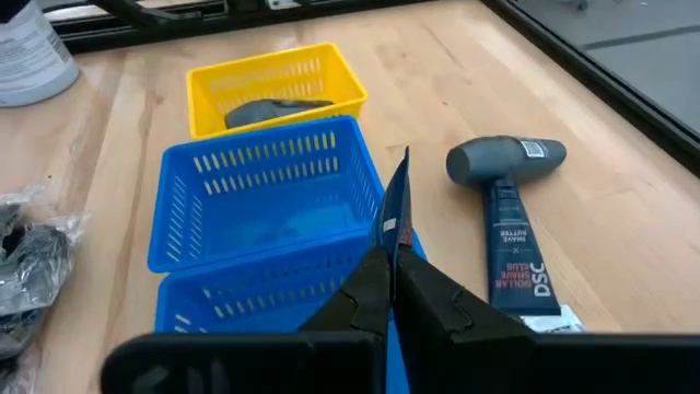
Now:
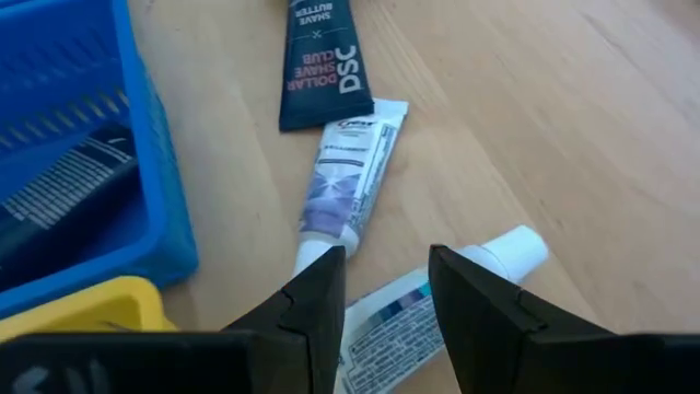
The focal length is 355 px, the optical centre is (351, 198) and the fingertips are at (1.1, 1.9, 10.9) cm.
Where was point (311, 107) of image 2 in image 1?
[513, 302]
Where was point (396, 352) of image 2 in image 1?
out of view
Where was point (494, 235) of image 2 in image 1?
out of view
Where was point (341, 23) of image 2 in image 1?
[532, 246]
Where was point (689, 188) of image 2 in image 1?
out of view
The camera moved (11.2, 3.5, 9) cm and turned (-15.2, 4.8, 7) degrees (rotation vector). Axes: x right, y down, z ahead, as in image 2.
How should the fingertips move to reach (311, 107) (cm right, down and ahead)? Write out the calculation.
Same point in image 1: (513, 302)
Lens distortion: small
Without the rotation = (513, 302) rotated by (15.2, -4.8, -7) degrees = (479, 186)
Shift in x = 479 − 311 = 168 px
Pixels from centre = 479 − 351 = 128 px
Depth = (focal length × move right − pixels from centre × move ahead) / shift = (355 × 11.2 − 128 × 9) / 168 = (3976 − 1152) / 168 = 2824 / 168 = 16.8 cm
Right of the camera = (x − centre x) × depth / focal length = (311 − 351) × 16.8 / 355 = -1.9 cm
Down from the camera = (y − centre y) × depth / focal length = (107 − 198) × 16.8 / 355 = -4.3 cm
Offset = (right, down, depth) − fingertips = (-1.9, -4.3, 16.8) − (1.1, 1.9, 10.9) = (-3.0, -6.2, 5.9) cm
Between the fingers? no
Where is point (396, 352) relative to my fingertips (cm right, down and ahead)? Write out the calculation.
Same point in image 1: out of view, so can't triangulate
Depth by eye ≈ 11.6 cm
Right of the camera = (x − centre x) × depth / focal length = (396 − 351) × 11.6 / 355 = 1.5 cm
Down from the camera = (y − centre y) × depth / focal length = (352 − 198) × 11.6 / 355 = 5.0 cm
Offset = (right, down, depth) − fingertips = (1.5, 5.0, 11.6) − (1.1, 1.9, 10.9) = (0.4, 3.1, 0.7) cm
Between the fingers? no
